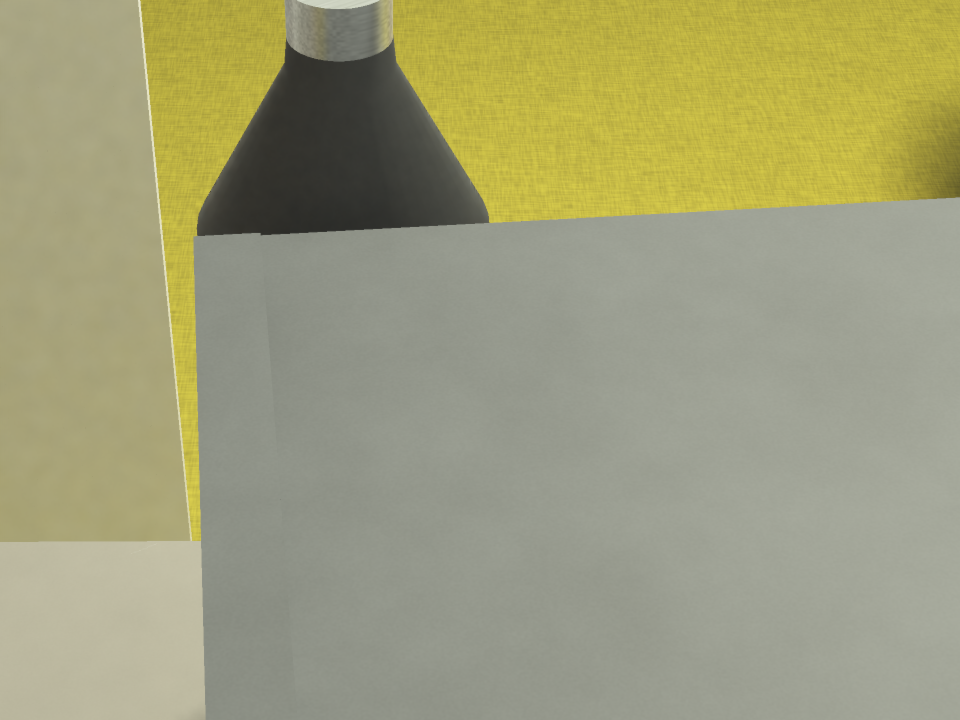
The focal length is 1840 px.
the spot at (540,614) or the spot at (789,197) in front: The spot at (540,614)
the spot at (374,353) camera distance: 0.45 meters
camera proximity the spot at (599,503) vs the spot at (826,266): The spot at (599,503)
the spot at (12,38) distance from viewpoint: 1.40 meters
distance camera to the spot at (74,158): 1.47 meters
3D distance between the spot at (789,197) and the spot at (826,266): 2.16 meters
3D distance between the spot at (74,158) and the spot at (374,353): 1.07 meters
